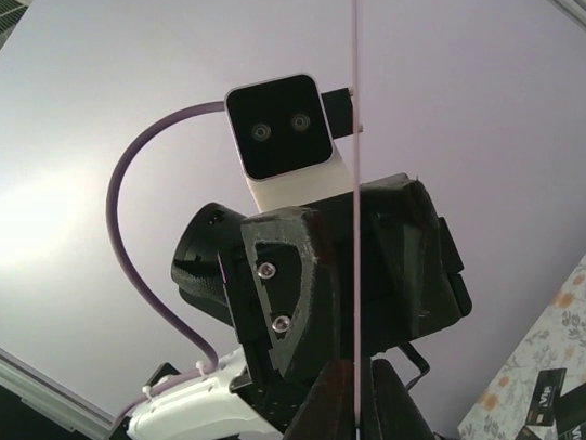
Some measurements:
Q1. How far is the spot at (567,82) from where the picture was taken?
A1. roughly 721 millimeters

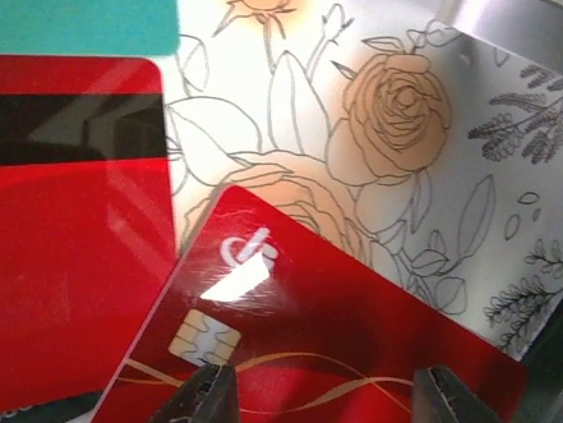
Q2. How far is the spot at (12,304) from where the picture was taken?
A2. roughly 87 millimeters

